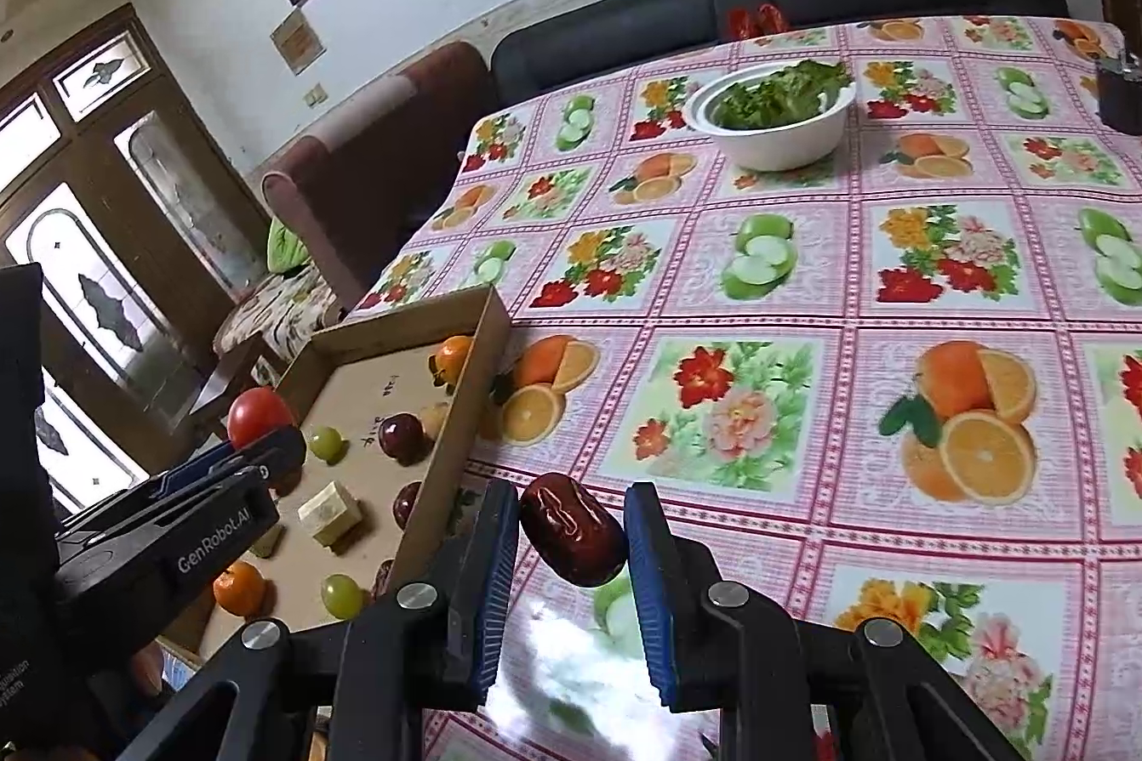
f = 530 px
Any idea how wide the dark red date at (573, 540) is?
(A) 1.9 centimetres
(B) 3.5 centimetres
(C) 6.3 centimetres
A
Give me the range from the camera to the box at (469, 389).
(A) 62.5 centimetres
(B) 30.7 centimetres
B
